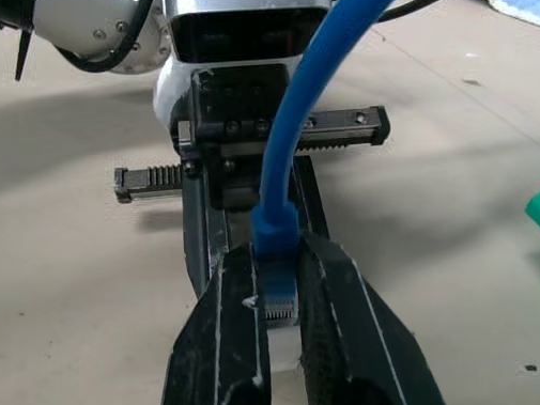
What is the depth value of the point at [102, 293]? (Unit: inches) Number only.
6.0
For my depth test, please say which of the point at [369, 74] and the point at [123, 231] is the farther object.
point at [369, 74]
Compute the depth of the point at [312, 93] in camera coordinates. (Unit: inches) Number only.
2.6
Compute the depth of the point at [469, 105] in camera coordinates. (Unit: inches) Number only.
10.8
